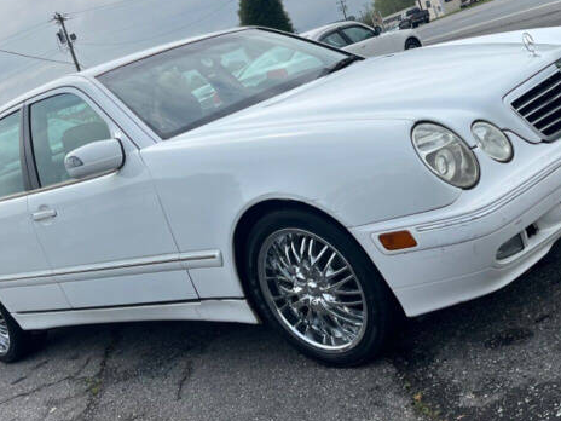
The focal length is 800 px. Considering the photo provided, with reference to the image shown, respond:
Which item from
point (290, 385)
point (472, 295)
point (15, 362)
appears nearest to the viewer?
point (472, 295)

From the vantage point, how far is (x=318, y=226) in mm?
3230

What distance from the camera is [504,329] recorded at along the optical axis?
3.42 metres

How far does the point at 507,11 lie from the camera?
2174cm

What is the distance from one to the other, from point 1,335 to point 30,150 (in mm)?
1561

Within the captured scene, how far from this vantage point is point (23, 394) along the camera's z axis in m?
4.78

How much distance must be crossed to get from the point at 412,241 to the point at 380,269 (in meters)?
0.21

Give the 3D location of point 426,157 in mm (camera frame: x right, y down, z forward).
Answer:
(536, -193, 2963)

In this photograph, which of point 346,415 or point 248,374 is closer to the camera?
point 346,415

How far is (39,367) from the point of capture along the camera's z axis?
5.28 m

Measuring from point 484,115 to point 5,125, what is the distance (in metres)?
3.07

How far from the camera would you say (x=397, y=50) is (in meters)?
14.9

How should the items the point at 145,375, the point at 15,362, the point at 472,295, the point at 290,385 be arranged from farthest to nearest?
1. the point at 15,362
2. the point at 145,375
3. the point at 290,385
4. the point at 472,295

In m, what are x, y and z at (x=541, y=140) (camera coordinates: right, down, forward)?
(1.04, -0.28, 3.23)

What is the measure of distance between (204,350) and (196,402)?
26.3 inches

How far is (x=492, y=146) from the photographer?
310cm

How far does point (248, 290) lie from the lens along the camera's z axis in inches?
145

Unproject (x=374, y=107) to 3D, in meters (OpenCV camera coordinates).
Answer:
(0.38, -0.42, 3.24)

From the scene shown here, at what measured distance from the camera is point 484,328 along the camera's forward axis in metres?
3.51

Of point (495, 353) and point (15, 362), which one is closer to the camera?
point (495, 353)

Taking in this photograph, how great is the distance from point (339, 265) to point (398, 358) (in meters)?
0.53

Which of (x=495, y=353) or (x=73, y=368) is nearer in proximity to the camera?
(x=495, y=353)

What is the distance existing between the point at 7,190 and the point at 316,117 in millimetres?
2296
